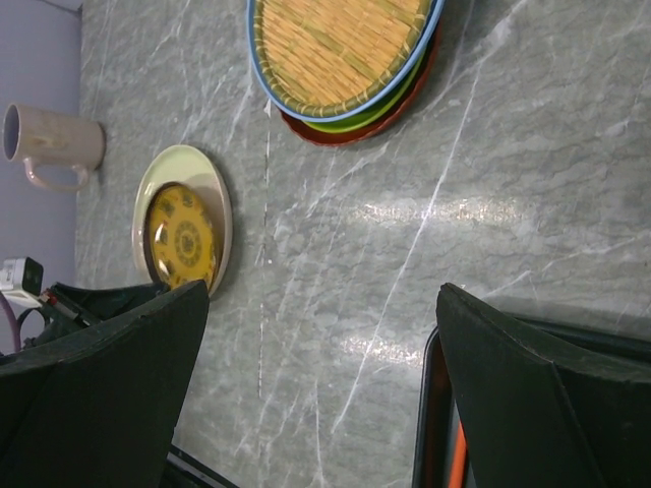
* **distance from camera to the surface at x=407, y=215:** 32.0 cm
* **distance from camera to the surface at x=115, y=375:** 8.9 cm
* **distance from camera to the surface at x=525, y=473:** 7.9 cm
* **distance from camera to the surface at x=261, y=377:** 42.0 cm
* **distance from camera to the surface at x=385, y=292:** 33.1 cm
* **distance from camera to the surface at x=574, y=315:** 24.8 cm
